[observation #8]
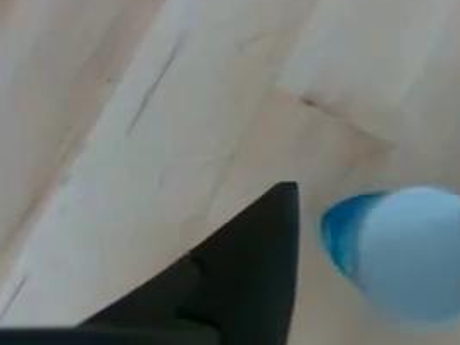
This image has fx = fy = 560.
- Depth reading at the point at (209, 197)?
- 0.183 m
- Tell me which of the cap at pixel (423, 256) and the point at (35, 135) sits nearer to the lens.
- the cap at pixel (423, 256)
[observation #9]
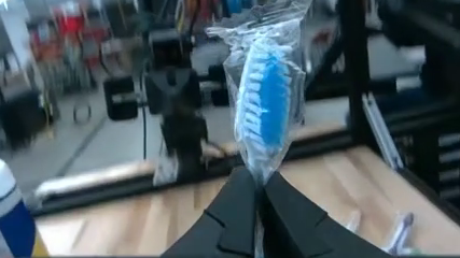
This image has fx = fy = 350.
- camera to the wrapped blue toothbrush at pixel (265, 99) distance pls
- 0.100 m
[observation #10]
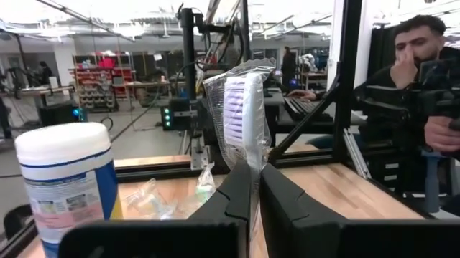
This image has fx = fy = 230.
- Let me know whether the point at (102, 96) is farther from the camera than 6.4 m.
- no
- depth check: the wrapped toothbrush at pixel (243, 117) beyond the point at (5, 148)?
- no
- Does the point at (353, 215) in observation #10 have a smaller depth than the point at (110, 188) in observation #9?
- yes
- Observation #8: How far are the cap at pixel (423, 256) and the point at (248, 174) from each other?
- 0.099 m
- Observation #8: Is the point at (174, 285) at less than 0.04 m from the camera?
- no
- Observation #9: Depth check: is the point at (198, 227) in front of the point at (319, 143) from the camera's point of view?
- yes
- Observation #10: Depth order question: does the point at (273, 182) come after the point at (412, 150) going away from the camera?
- no
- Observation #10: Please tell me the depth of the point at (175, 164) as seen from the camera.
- 0.699 m
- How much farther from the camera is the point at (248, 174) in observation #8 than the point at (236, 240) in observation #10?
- 0.146 m
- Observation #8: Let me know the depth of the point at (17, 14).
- 0.198 m
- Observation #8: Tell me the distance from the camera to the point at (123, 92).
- 0.190 m
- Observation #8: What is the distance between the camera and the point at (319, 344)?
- 0.174 m
